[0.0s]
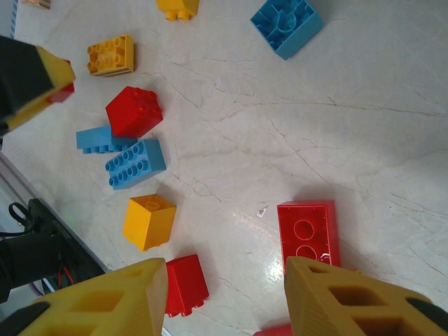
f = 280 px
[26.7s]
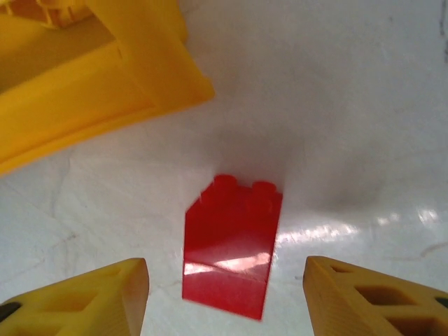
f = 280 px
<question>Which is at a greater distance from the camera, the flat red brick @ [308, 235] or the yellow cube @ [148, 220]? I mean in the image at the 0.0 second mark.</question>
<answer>yellow cube</answer>
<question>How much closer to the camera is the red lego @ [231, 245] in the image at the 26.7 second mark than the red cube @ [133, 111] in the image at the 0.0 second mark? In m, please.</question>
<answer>0.150</answer>
